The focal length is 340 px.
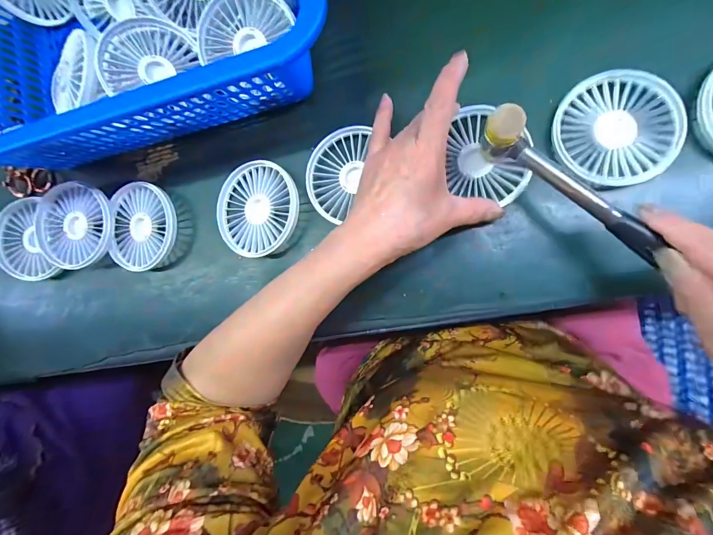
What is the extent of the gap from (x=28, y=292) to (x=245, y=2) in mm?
392

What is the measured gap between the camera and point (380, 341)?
48.1 cm

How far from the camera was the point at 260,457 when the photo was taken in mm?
245

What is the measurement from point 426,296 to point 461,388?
0.095 m

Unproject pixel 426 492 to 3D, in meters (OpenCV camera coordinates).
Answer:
(0.036, 0.116, 0.175)

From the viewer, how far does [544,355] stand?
31.5 cm

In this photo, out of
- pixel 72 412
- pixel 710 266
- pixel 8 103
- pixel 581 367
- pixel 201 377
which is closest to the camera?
pixel 710 266

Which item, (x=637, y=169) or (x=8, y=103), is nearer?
(x=637, y=169)

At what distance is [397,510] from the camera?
0.170m

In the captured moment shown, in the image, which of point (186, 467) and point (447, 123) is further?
point (447, 123)

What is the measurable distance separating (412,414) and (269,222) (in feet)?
0.673

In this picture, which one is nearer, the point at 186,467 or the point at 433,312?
the point at 186,467

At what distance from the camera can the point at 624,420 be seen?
20.4 centimetres

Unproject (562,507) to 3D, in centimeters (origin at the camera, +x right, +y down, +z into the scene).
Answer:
(9.7, 11.4, 16.0)

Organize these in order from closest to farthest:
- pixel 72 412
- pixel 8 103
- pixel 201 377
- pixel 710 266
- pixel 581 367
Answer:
pixel 710 266, pixel 201 377, pixel 581 367, pixel 8 103, pixel 72 412

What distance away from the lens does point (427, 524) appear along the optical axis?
0.162 meters

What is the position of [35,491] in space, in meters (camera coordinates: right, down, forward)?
(-0.396, 0.276, 0.417)

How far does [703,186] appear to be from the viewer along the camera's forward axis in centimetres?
26.3

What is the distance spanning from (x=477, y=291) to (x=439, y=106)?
0.154m

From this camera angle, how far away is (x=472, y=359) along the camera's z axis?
28.4cm

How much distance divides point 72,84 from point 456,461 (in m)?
0.444

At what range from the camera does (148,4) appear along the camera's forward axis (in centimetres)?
29.9

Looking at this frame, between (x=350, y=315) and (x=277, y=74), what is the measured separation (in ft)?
0.688
